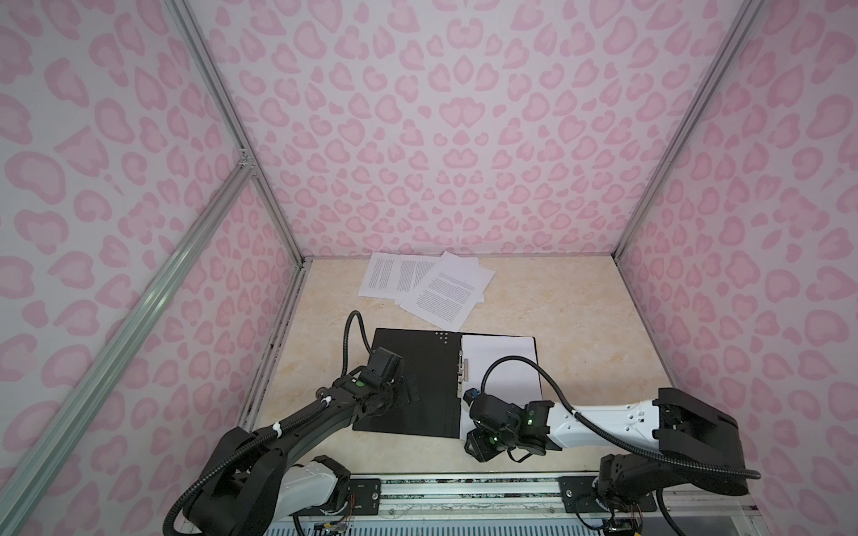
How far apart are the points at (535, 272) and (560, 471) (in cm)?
63.2
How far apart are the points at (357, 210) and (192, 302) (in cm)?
54.2
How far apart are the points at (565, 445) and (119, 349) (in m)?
0.763
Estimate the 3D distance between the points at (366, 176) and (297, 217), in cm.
29.7
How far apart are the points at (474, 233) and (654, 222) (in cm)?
57.7
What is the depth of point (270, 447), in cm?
44.4
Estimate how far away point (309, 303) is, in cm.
111.8
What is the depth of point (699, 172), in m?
0.884
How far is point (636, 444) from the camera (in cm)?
48.5
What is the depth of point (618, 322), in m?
1.053
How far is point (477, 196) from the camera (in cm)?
108.0
